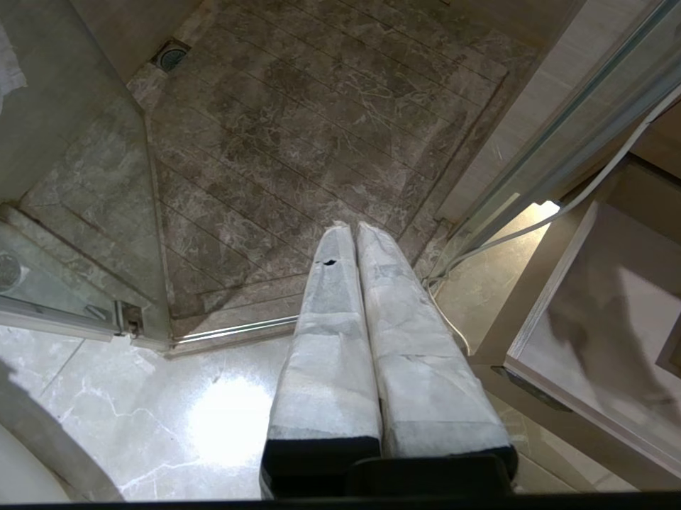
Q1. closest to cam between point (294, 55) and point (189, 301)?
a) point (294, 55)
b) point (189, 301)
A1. b

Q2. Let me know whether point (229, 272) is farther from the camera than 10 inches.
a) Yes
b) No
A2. a

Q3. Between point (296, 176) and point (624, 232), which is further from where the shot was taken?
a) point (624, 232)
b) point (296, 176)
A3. b

